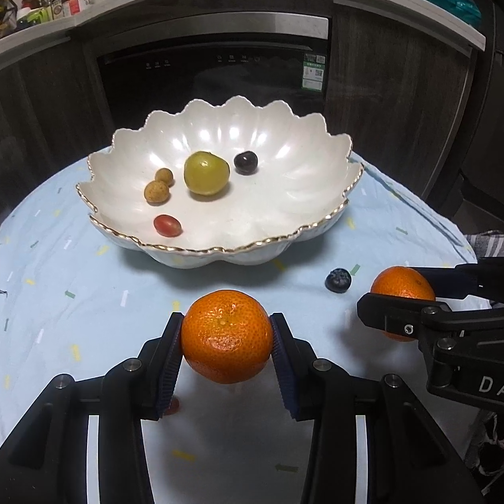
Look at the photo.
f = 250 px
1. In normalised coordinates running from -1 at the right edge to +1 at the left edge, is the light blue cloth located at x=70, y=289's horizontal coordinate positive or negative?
positive
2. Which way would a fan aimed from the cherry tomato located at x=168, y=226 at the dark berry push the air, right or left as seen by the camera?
right
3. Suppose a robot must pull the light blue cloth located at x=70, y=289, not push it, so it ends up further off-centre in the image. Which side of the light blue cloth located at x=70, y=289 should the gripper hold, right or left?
left
